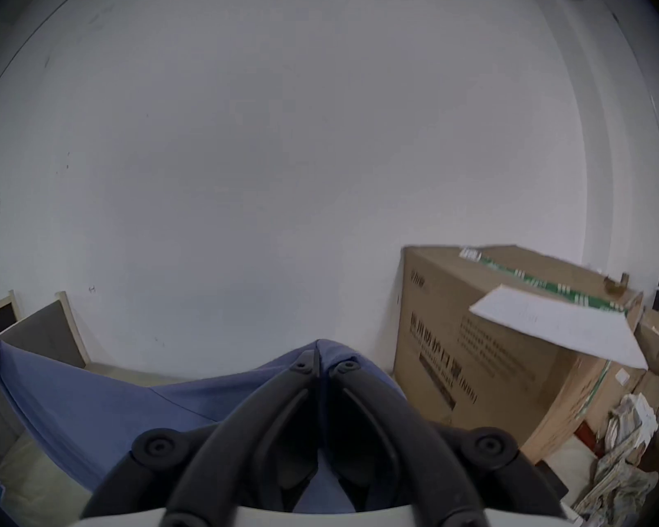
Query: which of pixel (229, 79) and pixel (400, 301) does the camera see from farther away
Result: pixel (400, 301)
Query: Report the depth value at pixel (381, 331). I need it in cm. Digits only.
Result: 81.6
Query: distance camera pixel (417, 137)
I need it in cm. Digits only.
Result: 64.6
